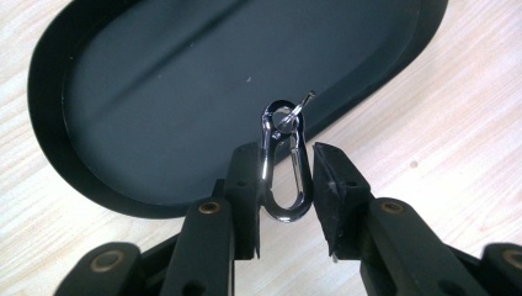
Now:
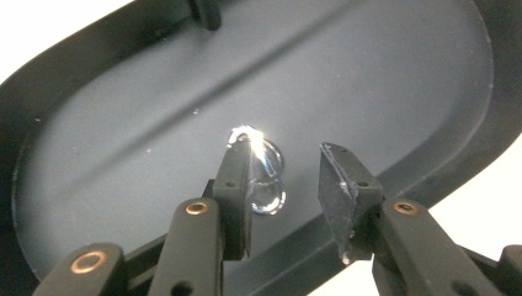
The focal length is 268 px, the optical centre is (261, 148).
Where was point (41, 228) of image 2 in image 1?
[88, 139]
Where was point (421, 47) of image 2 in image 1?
out of view
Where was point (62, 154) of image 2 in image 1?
[94, 84]
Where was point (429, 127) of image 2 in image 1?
[370, 47]
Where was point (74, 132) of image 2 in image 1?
[101, 66]
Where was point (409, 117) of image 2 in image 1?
[355, 40]
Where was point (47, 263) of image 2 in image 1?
[97, 162]
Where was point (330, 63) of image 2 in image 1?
[293, 0]
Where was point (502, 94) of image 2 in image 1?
[424, 17]
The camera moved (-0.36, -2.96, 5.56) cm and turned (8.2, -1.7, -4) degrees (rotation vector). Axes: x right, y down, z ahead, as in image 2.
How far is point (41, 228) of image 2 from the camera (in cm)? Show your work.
In image 1: (88, 139)
Lens distortion: small
Corrected for the turn = (88, 139) rotated by (-8.2, 1.7, 4) degrees = (98, 166)
Shift in y = 166 - 228 = -62 px
Pixels from centre = 166 - 148 = 18 px
Depth = (focal length * move down - pixels from centre * move ahead) / shift = (268 * (-2.96) - 18 * 5.56) / (-62) = (-793.28 - 100.08) / (-62) = -893.36 / (-62) = 14.4 cm
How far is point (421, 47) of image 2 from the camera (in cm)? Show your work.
In image 1: out of view, so can't triangulate
Depth: about 15.9 cm
